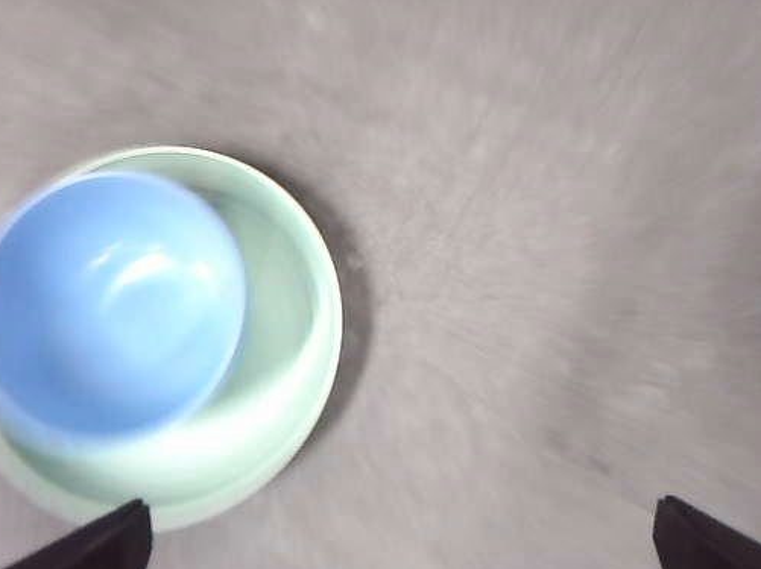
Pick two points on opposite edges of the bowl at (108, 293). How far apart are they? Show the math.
Physical size ≈ 12.6 cm
Edge pixels: (80, 176), (132, 436)
Size in the image = √((132 - 80)² + (436 - 176)²) = 265 px
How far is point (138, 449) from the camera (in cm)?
35.4
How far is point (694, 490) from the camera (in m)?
0.337
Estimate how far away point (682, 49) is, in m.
0.365
